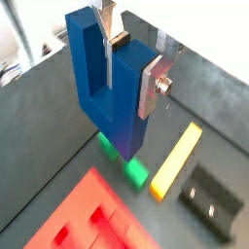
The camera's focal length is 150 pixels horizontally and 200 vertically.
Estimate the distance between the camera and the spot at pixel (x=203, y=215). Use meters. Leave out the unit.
0.336
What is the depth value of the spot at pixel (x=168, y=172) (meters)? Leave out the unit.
0.387
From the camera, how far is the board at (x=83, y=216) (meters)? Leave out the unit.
0.322
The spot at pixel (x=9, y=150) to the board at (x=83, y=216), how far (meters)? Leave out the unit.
0.214
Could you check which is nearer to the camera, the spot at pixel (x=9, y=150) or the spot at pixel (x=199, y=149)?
spot at pixel (x=9, y=150)
